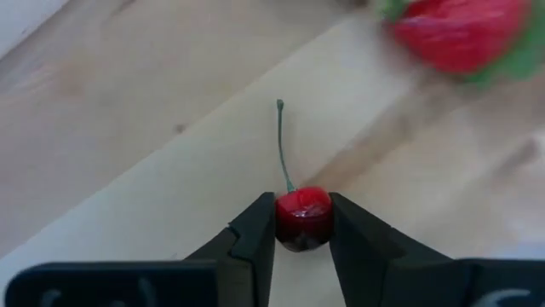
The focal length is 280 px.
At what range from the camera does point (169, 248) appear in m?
0.113

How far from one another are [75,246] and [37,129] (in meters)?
0.049

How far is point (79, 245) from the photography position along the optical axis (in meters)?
0.112

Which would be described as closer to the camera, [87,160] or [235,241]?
[235,241]

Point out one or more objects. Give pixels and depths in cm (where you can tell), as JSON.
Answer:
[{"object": "thin green stem", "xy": [280, 131]}, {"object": "dark red cherry", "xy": [301, 206], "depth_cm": 9.5}]

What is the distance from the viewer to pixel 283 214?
0.096 metres

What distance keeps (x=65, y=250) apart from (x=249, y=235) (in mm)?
92

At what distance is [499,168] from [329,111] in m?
0.084

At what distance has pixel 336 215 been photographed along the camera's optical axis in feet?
0.292

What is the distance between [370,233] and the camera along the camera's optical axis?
71 millimetres

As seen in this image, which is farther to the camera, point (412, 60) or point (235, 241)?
point (412, 60)

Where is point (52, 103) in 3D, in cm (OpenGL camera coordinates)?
(-8.6, 2.1, -10.5)

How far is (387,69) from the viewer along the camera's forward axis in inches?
4.35

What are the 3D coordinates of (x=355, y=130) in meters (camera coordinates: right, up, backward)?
(0.033, 0.011, -0.113)

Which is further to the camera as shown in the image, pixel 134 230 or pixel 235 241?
pixel 134 230

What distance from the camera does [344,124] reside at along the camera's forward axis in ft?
0.368

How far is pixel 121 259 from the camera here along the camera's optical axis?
112 mm

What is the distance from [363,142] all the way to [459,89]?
0.047m
